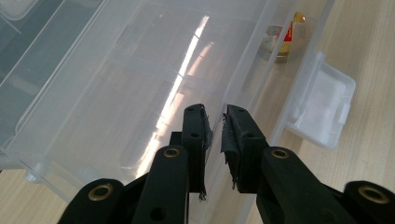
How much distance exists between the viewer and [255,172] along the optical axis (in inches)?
3.15

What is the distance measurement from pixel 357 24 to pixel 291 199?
323mm

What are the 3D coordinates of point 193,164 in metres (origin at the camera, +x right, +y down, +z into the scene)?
(-0.002, 0.021, 0.081)

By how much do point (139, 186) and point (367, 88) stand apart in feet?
0.93

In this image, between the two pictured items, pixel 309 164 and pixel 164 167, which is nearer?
pixel 164 167

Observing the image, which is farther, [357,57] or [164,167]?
[357,57]

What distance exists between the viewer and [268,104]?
262 mm

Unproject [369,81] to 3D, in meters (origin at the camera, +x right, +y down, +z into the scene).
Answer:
(0.206, -0.037, 0.240)

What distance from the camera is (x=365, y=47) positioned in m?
0.26

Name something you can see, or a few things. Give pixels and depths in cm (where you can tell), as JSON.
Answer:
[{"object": "lid", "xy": [139, 84]}, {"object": "small jar", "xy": [280, 42]}, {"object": "counter", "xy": [368, 56], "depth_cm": 25.2}, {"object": "latch", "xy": [321, 106], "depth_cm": 17.3}]

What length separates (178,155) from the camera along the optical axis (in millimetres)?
72

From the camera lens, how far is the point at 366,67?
0.25 meters

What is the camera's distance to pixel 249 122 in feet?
0.30

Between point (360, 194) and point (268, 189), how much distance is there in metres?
0.03

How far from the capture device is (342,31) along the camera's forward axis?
27.4 centimetres

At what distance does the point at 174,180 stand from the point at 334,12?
346 millimetres

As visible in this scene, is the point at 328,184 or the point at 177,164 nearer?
the point at 177,164

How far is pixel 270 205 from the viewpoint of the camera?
0.233 feet
